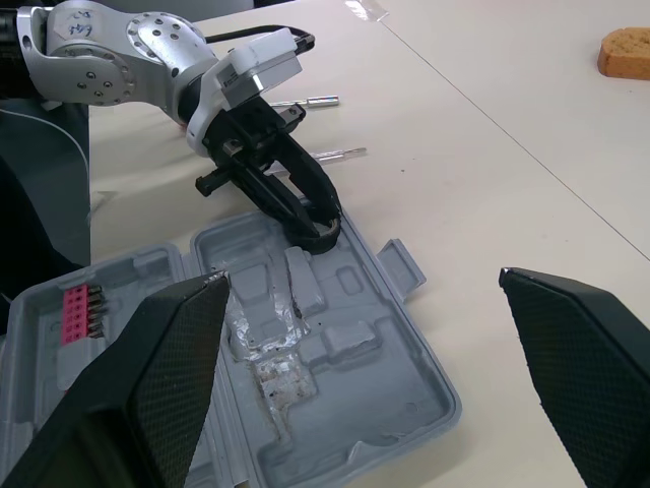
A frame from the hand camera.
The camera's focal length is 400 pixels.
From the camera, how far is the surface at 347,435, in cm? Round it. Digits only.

23

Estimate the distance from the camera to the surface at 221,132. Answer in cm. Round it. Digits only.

28

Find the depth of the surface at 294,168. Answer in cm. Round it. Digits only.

31

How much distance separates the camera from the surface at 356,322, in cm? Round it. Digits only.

26

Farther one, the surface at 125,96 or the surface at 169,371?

surface at 125,96

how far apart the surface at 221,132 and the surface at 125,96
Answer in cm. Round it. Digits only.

9

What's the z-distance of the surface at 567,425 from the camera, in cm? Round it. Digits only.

8

